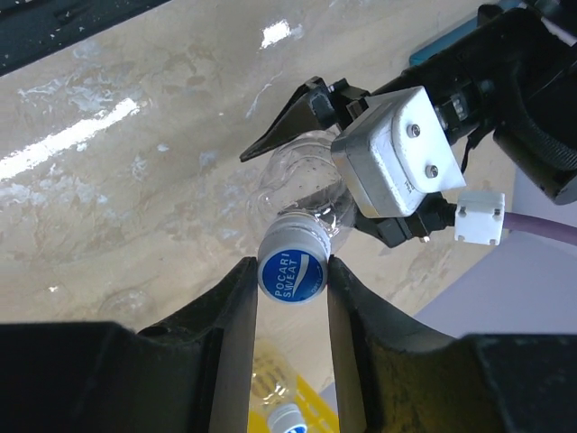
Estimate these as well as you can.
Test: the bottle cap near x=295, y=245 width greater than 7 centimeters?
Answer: no
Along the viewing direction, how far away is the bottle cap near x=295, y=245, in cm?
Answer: 14 centimeters
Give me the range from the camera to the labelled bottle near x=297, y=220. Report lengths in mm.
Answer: 155 millimeters
